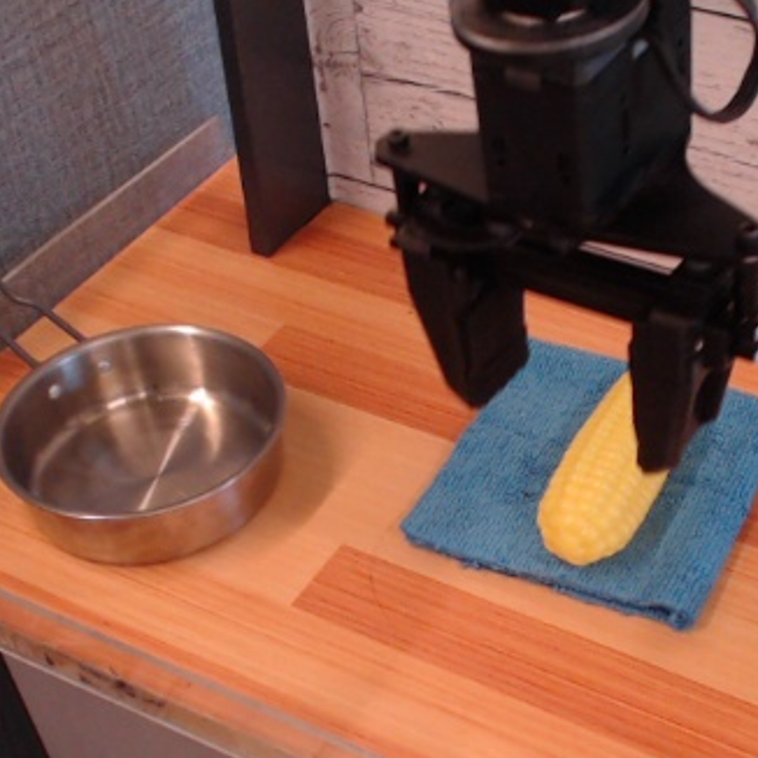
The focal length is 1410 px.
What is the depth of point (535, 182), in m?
0.30
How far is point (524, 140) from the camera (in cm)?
29.6
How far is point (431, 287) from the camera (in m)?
0.34
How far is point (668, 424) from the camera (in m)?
0.33
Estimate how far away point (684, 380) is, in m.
0.31
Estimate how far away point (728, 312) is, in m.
0.31
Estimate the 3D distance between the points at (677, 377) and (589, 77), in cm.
6.8
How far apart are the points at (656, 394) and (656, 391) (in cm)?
0.1
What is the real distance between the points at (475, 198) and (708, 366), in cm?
6.4
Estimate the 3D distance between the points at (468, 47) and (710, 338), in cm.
8.1
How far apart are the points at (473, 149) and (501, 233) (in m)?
0.02
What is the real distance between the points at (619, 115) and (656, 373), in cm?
5.6
